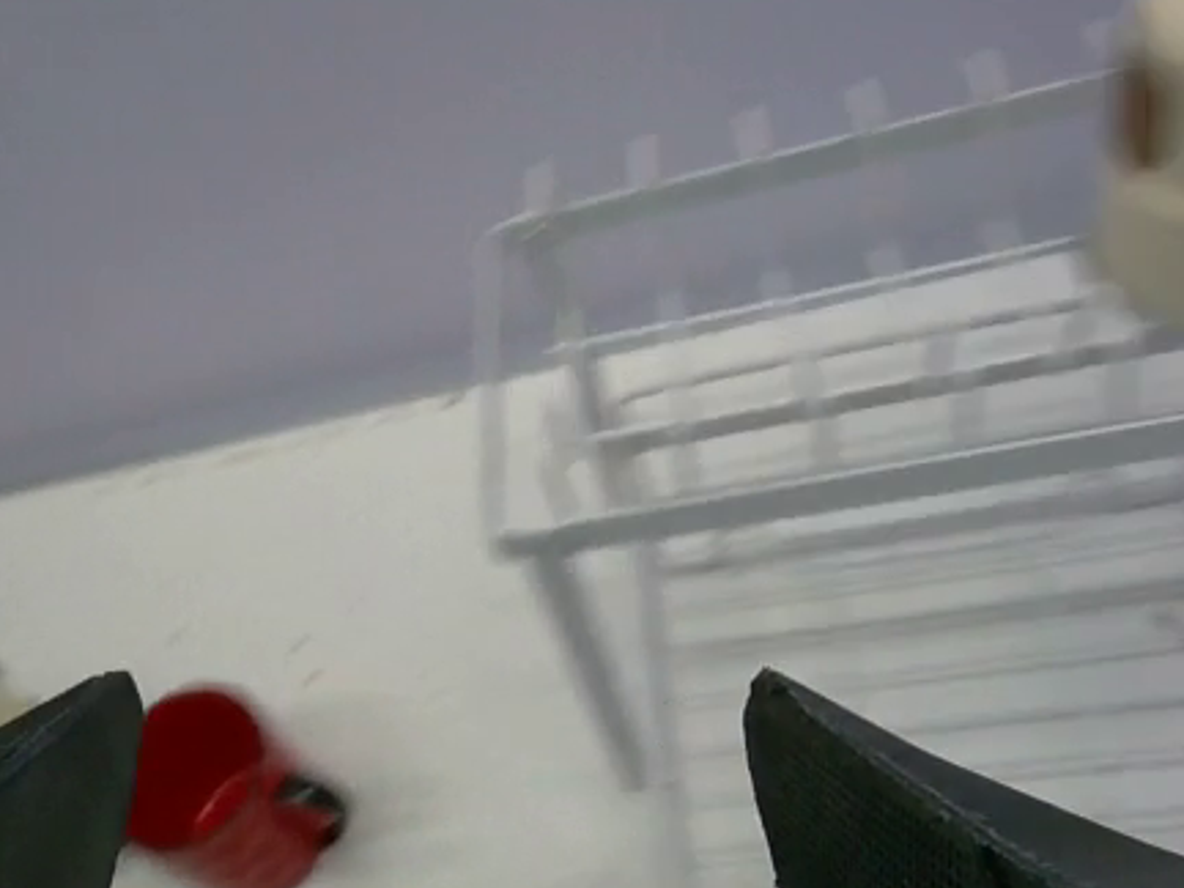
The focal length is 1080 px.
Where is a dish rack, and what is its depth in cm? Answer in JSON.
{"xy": [930, 489], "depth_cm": 29.5}
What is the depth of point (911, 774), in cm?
10.3
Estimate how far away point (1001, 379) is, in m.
0.591
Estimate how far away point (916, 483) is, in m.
0.294
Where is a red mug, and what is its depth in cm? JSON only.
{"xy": [248, 809], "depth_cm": 48.5}
